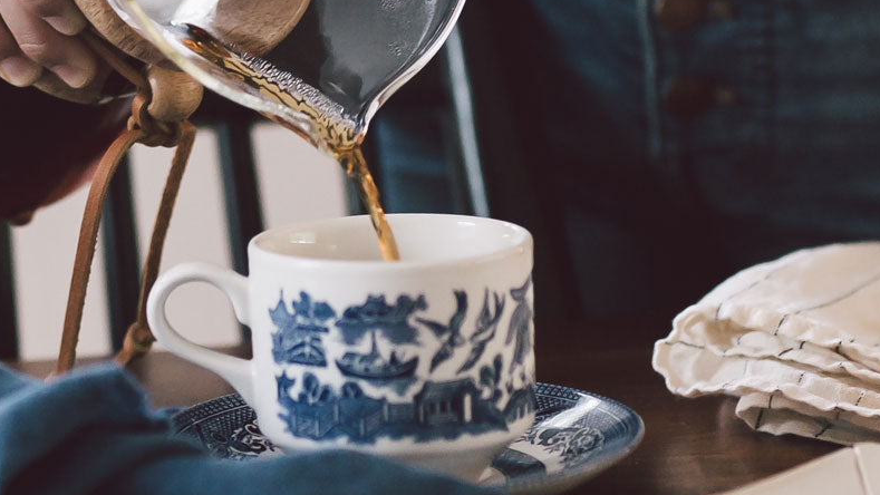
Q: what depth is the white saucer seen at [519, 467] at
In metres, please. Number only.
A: 0.739
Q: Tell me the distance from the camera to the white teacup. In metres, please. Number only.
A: 0.715
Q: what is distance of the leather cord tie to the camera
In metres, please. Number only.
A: 0.785
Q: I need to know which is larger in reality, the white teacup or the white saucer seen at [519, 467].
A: white saucer
